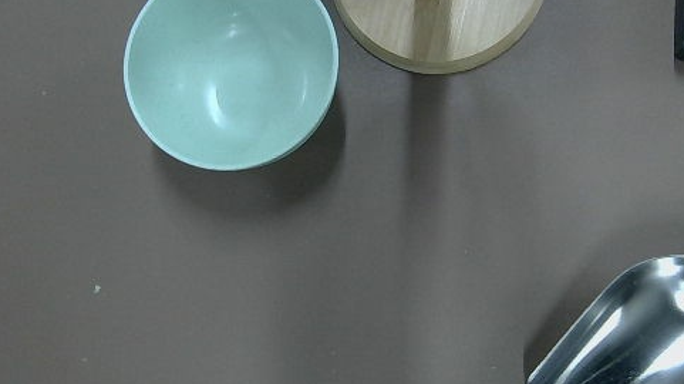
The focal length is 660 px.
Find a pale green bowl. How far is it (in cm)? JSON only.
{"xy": [231, 50], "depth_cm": 45.2}
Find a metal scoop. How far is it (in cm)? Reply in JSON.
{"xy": [670, 347], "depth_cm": 40.0}
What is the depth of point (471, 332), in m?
0.432
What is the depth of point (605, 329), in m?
0.402
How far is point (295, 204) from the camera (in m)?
0.450
